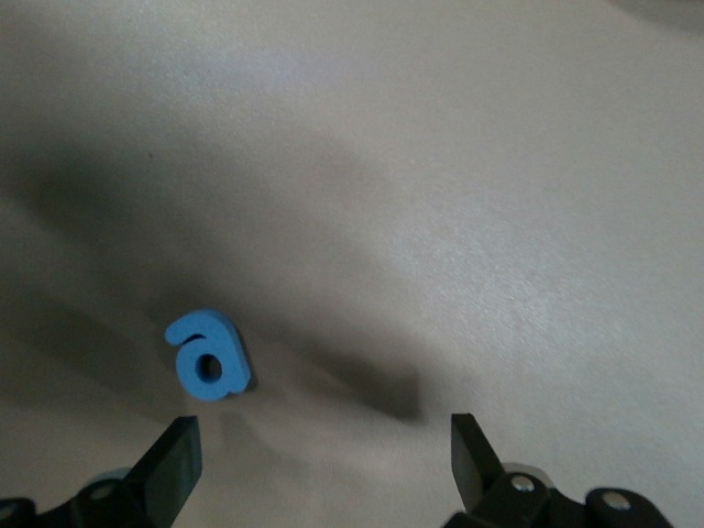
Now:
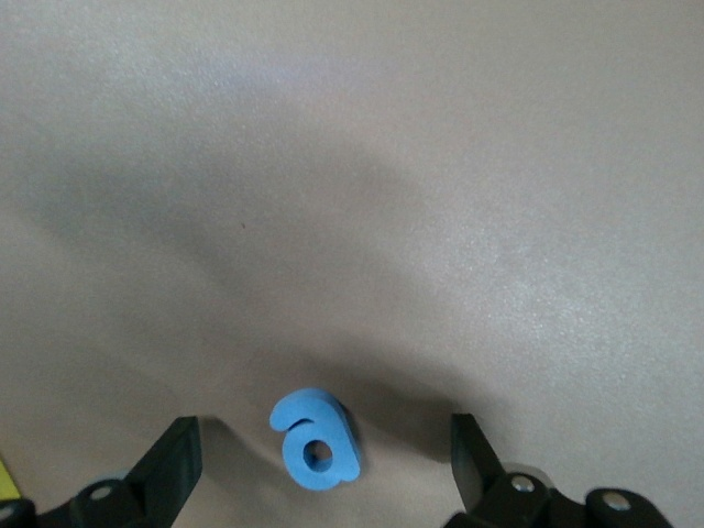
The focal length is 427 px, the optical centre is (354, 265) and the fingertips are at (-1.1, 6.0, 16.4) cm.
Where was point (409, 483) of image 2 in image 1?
[306, 408]
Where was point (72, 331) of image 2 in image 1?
out of view
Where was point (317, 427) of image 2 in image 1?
[209, 342]
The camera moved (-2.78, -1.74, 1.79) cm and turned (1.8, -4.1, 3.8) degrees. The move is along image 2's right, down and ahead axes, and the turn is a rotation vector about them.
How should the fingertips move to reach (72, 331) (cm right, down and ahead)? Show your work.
Match in image 1: out of view, so can't triangulate
Depth ≈ 15.0 cm
Right of the camera = (x - centre x) × depth / focal length = (72 - 354) × 15.0 / 427 = -9.9 cm
Down from the camera = (y - centre y) × depth / focal length = (331 - 265) × 15.0 / 427 = 2.3 cm
Offset = (right, down, depth) - fingertips = (-9.9, 2.3, 15.0) - (-1.1, 6.0, 16.4) = (-8.8, -3.7, -1.4) cm
Between the fingers? no
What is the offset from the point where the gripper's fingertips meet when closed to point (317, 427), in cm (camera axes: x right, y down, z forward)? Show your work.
Match in image 1: (209, 342)
Lens distortion: small
With the camera's turn undone = (209, 342) rotated by (-1.8, 4.1, -3.8) degrees = (247, 362)
Disparity in x = 247 - 317 = -70 px
Pixels from centre = 247 - 354 = -107 px
Depth = (focal length × move right - pixels from centre × move ahead) / disparity = (427 × (-2.78) - (-107) × 1.79) / (-70) = (-1187.06 - (-191.53)) / (-70) = -995.53 / (-70) = 14.2 cm
Right of the camera = (x - centre x) × depth / focal length = (317 - 354) × 14.2 / 427 = -1.2 cm
Down from the camera = (y - centre y) × depth / focal length = (427 - 265) × 14.2 / 427 = 5.4 cm
Offset = (right, down, depth) - fingertips = (-1.2, 5.4, 14.2) - (-1.1, 6.0, 16.4) = (-0.1, -0.6, -2.2) cm
Between the fingers? yes
